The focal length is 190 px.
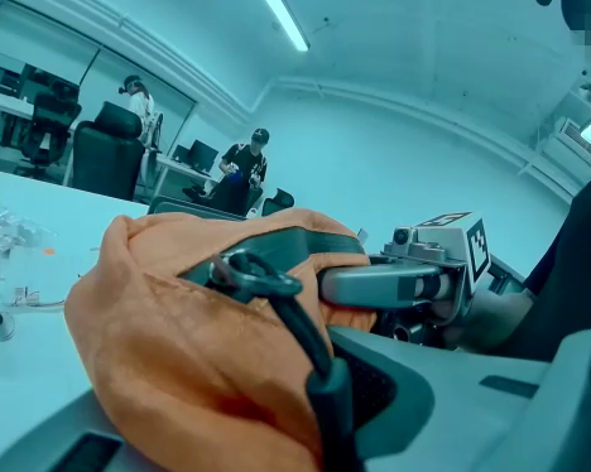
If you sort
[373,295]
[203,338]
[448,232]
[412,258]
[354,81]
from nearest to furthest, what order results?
[203,338]
[373,295]
[448,232]
[412,258]
[354,81]

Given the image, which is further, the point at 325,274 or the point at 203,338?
the point at 325,274

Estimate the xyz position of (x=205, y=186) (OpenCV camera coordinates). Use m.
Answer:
(-1.395, -0.762, 2.753)

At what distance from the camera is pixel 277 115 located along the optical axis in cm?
281.5

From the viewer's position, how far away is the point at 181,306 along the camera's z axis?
2.73 inches

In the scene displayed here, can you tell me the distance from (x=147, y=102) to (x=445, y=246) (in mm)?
2546

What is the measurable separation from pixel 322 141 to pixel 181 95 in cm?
246.5

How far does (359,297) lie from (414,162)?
2432mm

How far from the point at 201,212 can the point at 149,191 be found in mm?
2641

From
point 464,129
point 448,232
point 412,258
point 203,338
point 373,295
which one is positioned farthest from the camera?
point 464,129

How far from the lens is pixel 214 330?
0.218 ft

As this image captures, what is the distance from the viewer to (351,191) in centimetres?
221.1

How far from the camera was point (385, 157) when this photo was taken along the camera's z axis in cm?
207.2

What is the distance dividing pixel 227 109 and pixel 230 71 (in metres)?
0.67

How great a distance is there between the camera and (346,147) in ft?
7.51

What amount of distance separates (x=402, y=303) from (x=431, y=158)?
8.148 ft

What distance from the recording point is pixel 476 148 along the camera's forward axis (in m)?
1.60

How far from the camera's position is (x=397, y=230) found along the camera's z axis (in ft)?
0.69

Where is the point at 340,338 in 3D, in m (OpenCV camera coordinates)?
(0.021, 0.050, 0.084)

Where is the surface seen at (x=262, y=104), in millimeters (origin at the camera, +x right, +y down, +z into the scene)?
(-623, -2360, 2989)

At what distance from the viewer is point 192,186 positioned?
9.183 ft

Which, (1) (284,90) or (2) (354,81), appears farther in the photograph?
(1) (284,90)
